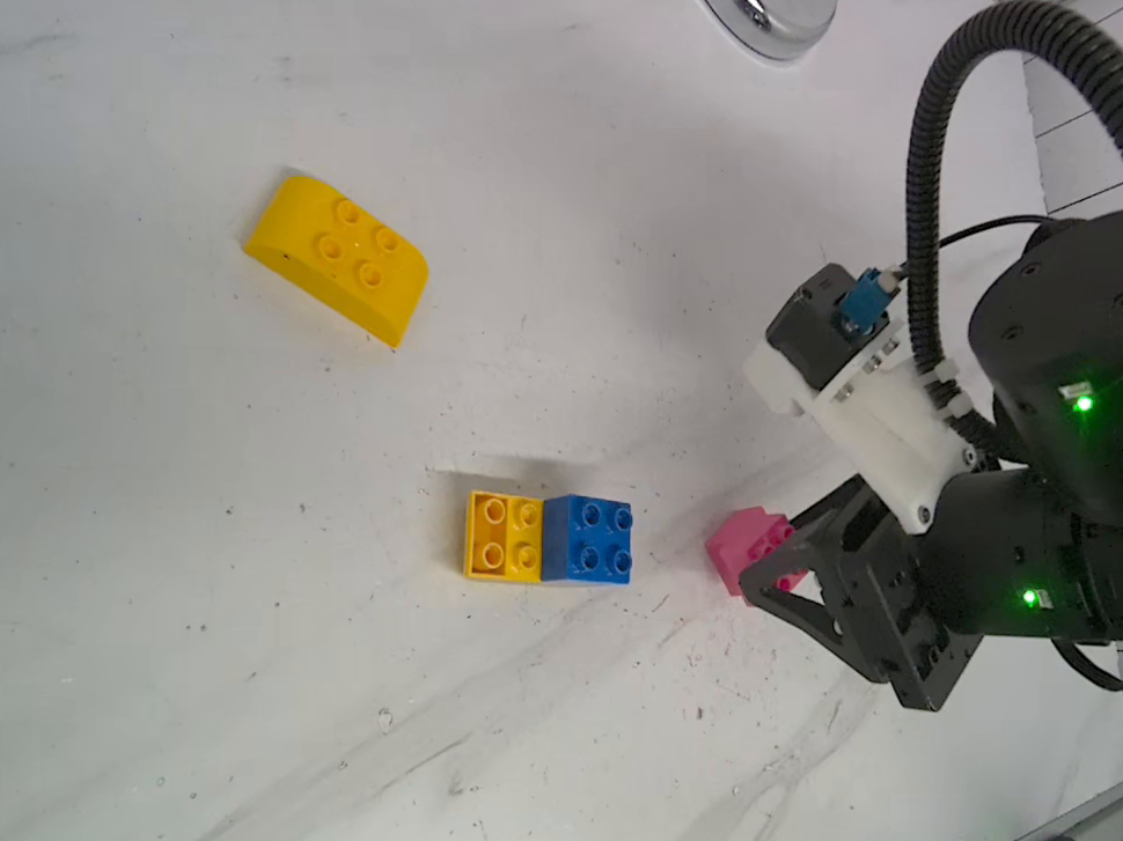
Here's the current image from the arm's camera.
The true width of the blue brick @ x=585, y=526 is four centimetres.
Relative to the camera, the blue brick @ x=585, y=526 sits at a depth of thirty-one centimetres.
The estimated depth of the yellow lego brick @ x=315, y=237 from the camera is twenty-eight centimetres.
